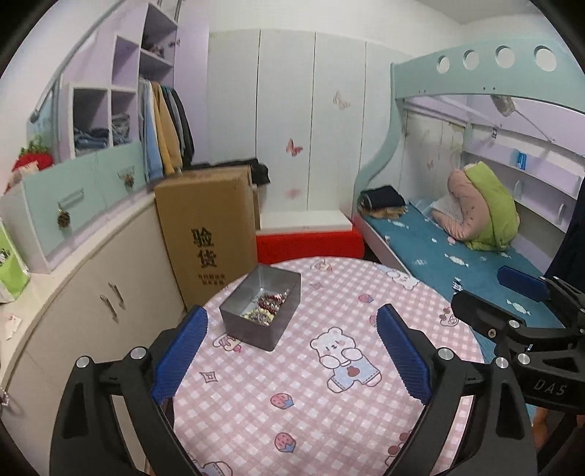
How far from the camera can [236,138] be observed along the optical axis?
1.47 m

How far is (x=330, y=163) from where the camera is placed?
1644 millimetres

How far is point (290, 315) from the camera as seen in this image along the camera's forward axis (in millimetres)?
411

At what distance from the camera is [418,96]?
1087 millimetres

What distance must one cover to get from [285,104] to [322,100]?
27.0 centimetres

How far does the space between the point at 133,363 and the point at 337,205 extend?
184.6 centimetres

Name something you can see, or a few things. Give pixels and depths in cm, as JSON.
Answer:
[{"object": "jumbled beaded jewelry", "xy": [263, 313], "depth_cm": 40.7}]

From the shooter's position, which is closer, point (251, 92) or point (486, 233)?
point (486, 233)

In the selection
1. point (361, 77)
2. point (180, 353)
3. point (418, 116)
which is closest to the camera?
point (180, 353)

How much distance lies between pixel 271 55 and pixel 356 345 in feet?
5.77

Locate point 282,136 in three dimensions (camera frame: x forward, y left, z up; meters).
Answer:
(1.509, 0.085, 0.795)

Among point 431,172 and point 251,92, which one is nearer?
point 251,92

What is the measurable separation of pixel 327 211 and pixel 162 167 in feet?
4.09

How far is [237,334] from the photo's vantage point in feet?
1.18

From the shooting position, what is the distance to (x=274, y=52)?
1174 mm

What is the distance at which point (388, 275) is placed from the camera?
528 millimetres

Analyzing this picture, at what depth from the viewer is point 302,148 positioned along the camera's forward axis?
156.7cm

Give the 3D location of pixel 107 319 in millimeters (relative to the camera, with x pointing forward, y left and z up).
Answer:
(531, 623, -245)
